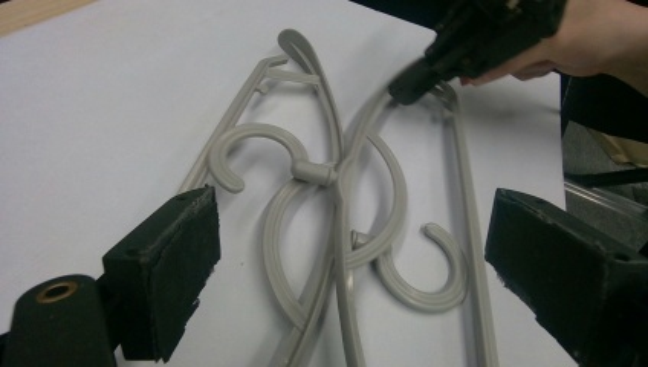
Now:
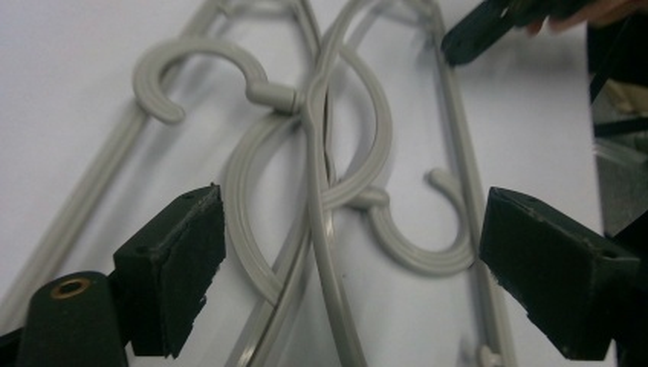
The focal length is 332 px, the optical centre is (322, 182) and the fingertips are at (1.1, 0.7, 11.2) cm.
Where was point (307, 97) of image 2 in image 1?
[339, 174]
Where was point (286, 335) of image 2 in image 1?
[310, 356]
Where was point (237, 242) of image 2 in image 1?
[273, 281]
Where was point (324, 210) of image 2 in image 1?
[347, 267]
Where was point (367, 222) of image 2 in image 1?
[375, 268]
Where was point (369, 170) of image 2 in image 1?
[386, 236]
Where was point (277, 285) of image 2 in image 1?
[303, 315]
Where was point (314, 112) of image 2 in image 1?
[343, 187]
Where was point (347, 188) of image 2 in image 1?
[367, 251]
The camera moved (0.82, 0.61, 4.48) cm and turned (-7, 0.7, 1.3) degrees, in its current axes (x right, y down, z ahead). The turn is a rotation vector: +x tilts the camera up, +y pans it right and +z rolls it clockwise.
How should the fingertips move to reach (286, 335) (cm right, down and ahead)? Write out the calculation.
Same point in image 1: (310, 356)
Lens distortion: small
Corrected for the turn = (310, 356) rotated by (7, -0.7, -1.3) degrees = (310, 307)
Shift in y = 307 - 335 = -28 px
Pixels from centre = 307 - 182 = 125 px
Depth = (focal length * move down - pixels from centre * move ahead) / shift = (332 * 0.61 - 125 * 4.48) / (-28) = (202.52 - 560) / (-28) = -357.48 / (-28) = 12.8 cm
Right of the camera = (x - centre x) * depth / focal length = (286 - 322) * 12.8 / 332 = -1.4 cm
Down from the camera = (y - centre y) * depth / focal length = (335 - 182) * 12.8 / 332 = 5.9 cm
Offset = (right, down, depth) - fingertips = (-1.4, 5.9, 12.8) - (1.1, 0.7, 11.2) = (-2.5, 5.2, 1.6) cm
Between the fingers? no
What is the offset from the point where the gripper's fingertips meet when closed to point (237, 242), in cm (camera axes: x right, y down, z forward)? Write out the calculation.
Same point in image 1: (273, 281)
Lens distortion: small
Corrected for the turn = (273, 281) rotated by (7, -0.7, -1.3) degrees = (272, 239)
Shift in x = 272 - 237 = 35 px
Pixels from centre = 272 - 322 = -50 px
Depth = (focal length * move right - pixels from centre * move ahead) / shift = (332 * 0.82 - (-50) * 4.48) / 35 = (272.24 - (-224)) / 35 = 496.24 / 35 = 14.2 cm
Right of the camera = (x - centre x) * depth / focal length = (237 - 322) * 14.2 / 332 = -3.6 cm
Down from the camera = (y - centre y) * depth / focal length = (242 - 182) * 14.2 / 332 = 2.6 cm
Offset = (right, down, depth) - fingertips = (-3.6, 2.6, 14.2) - (1.1, 0.7, 11.2) = (-4.7, 1.9, 3.0) cm
Between the fingers? no
